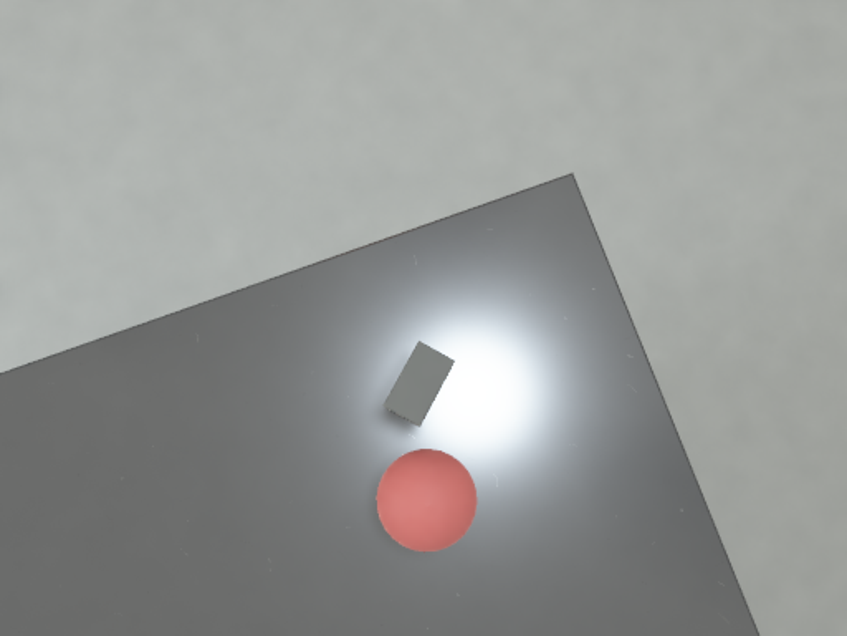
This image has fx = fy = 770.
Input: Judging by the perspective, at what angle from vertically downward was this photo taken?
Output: 9 degrees
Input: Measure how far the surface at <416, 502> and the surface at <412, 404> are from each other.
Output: 2 in
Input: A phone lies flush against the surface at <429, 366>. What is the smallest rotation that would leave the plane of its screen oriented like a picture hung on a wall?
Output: 90 degrees
